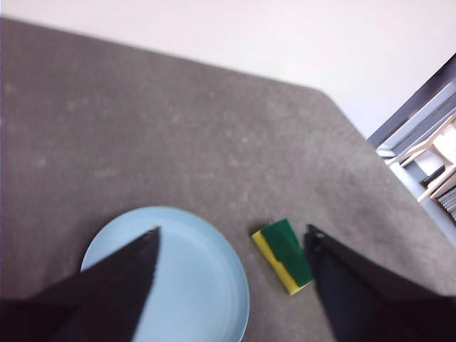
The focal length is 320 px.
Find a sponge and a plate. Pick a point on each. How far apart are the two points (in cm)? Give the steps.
Sponge: at (284, 255), depth ≈ 48.8 cm
Plate: at (187, 278), depth ≈ 40.2 cm
Difference in the image plane ≈ 13.5 cm
Depth difference = 48.8 - 40.2 = 8.6 cm
Straight-line distance = √(difference in the image plane² + depth difference²) = √(13.5² + 8.6²) = 16.0 cm
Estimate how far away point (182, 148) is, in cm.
56.7
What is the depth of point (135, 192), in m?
0.453
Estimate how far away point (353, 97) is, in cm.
124.4
